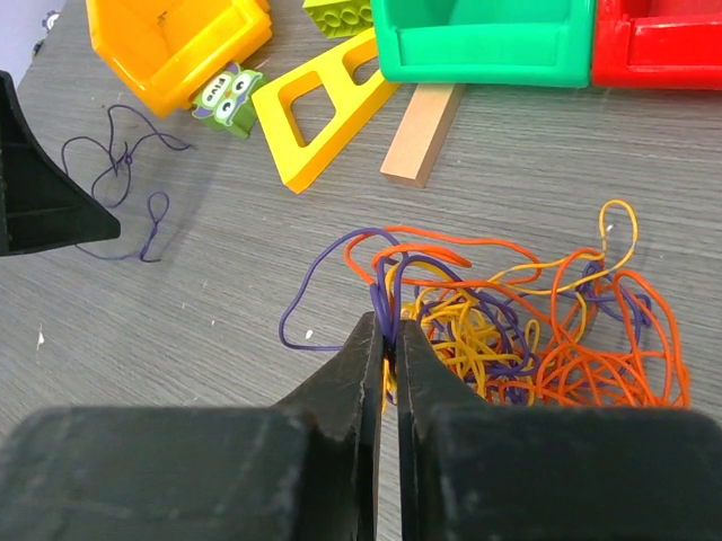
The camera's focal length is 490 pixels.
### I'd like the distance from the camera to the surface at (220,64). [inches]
15.3 inches.

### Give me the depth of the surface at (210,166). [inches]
15.5 inches.

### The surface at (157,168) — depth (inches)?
16.9 inches.

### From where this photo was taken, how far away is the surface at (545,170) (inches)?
9.8 inches.

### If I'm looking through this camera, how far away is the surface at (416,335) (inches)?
4.8 inches.

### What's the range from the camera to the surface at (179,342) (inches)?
13.6 inches.

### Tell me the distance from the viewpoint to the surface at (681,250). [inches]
8.0 inches.

